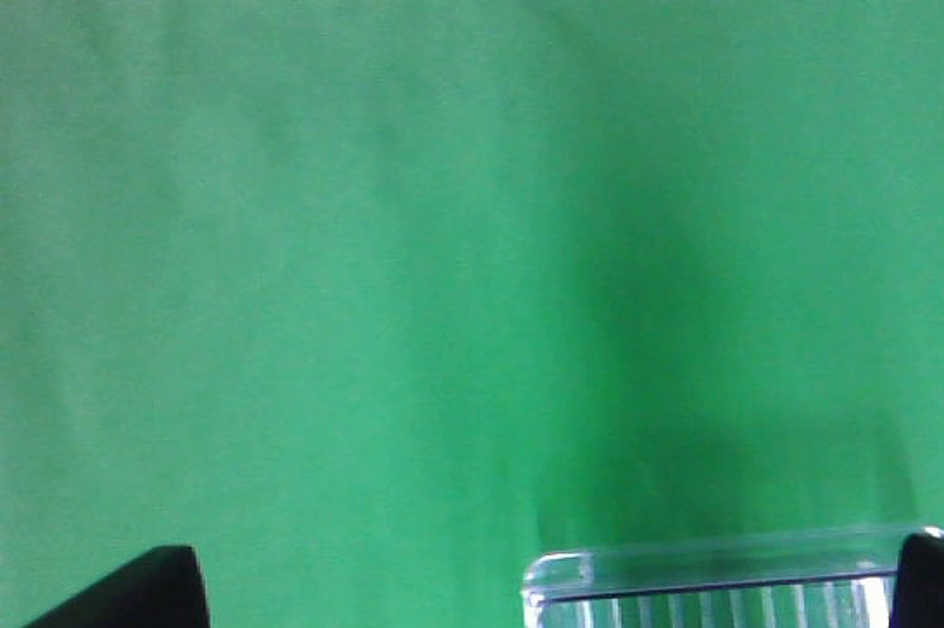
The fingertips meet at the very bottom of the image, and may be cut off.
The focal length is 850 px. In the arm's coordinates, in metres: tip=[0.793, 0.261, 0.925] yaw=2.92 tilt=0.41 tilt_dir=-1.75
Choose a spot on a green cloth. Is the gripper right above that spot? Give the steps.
Green cloth: pixel (401, 297)
Where the gripper would land: (546, 485)
Gap right in the image ≈ -0.055 m
Gap up in the image ≈ 0.068 m
Image right, in the arm's axes = (cos(yaw), sin(yaw)) = (cos(2.92), sin(2.92)) = (-0.976, 0.220)
Image up, in the arm's axes = (-sin(yaw), cos(yaw)) = (-0.220, -0.976)
Move = gap right * image right + gap up * image up = -0.055 * (-0.976, 0.220) + 0.068 * (-0.220, -0.976) = (0.039, -0.078) m
New position = tip + move = (0.793, 0.261) + (0.039, -0.078) = (0.832, 0.183) m
Distance to move = sqrt(0.039^2 + (-0.078)^2) = 0.087 m
Lined up (within 0.02 m)? 0.087 >= 0.02, so no
